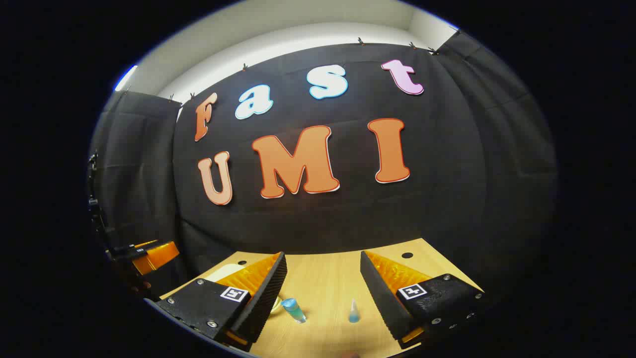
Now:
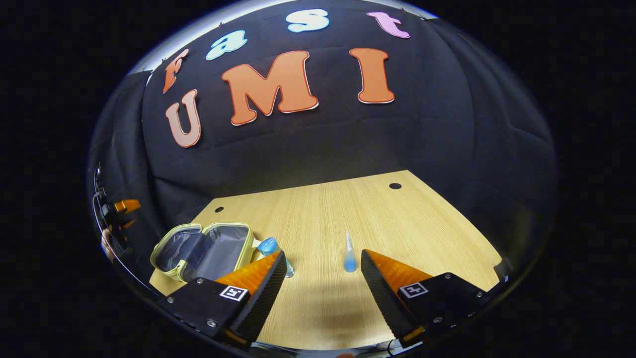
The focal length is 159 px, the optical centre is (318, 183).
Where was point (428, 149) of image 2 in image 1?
[441, 215]
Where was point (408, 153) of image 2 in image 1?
[421, 223]
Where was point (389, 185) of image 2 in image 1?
[402, 254]
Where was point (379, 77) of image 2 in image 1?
[396, 152]
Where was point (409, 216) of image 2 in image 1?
hidden
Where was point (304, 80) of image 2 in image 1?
[327, 161]
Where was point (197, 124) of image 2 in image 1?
[229, 187]
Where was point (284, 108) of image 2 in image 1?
[309, 188]
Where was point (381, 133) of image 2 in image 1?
[397, 207]
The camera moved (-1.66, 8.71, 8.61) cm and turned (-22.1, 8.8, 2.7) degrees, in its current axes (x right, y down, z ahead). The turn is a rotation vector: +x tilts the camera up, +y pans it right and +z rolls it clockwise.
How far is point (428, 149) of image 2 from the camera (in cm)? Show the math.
In image 1: (441, 215)
Lens distortion: too large to triangulate
Estimated depth ≈ 62.4 cm
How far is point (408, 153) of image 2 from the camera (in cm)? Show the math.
In image 1: (421, 223)
Lens distortion: too large to triangulate
Estimated depth ≈ 64.9 cm
